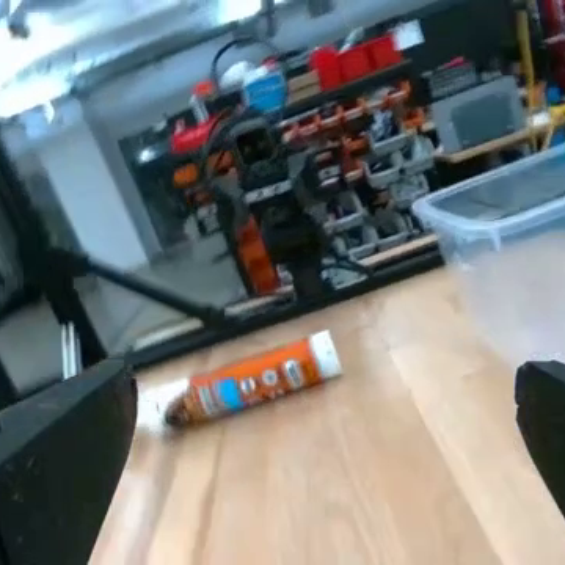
How far away is the orange sealant tube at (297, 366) from the hand's fingertips?
=> 430 millimeters
